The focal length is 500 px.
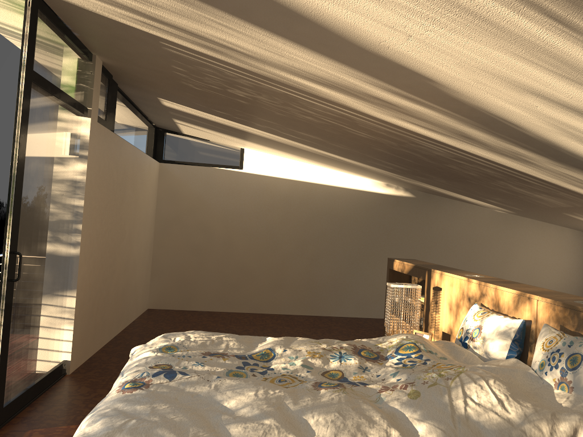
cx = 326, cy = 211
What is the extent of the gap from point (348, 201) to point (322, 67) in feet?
13.9

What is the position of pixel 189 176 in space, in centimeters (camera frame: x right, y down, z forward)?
(-188, -47, 690)

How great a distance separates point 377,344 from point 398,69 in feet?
5.07

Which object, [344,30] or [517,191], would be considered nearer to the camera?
[344,30]

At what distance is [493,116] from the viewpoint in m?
3.23

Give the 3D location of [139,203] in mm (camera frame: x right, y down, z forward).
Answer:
(-2160, -81, 5814)

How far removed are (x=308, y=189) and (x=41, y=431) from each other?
15.7 ft

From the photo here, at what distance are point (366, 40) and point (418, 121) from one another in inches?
52.4

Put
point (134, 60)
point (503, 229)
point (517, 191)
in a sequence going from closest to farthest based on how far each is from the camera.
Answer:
point (134, 60)
point (517, 191)
point (503, 229)

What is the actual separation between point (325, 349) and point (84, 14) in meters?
2.45

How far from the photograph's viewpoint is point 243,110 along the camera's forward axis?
470 centimetres

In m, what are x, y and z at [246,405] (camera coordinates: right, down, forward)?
(-0.29, 0.70, 1.79)

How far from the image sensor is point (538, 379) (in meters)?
2.11

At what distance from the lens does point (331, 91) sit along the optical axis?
350 centimetres

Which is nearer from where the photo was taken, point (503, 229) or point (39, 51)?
point (39, 51)

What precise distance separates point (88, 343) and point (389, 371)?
9.99 ft

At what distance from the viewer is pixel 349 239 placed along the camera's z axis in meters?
7.21

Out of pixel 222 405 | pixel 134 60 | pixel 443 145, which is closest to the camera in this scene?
pixel 222 405

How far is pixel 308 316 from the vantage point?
23.0 ft

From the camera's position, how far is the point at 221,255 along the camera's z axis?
694 cm

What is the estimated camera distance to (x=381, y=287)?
727 cm

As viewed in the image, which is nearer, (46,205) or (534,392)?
(534,392)

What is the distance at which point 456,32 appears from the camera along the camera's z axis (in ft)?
7.24
